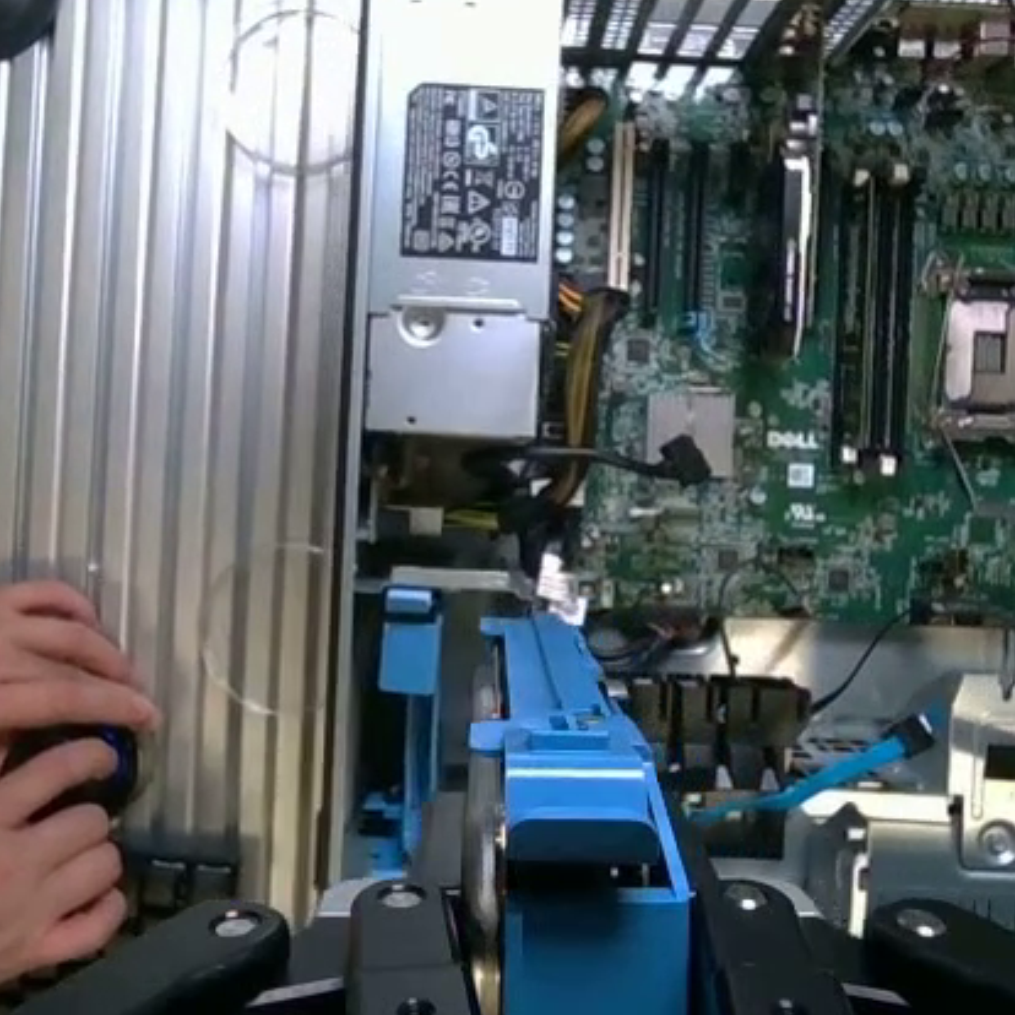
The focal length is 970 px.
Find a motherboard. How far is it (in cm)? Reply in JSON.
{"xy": [891, 315], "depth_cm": 49.8}
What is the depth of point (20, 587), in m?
0.48
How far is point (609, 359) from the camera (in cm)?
50.3
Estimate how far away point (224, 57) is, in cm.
52.6
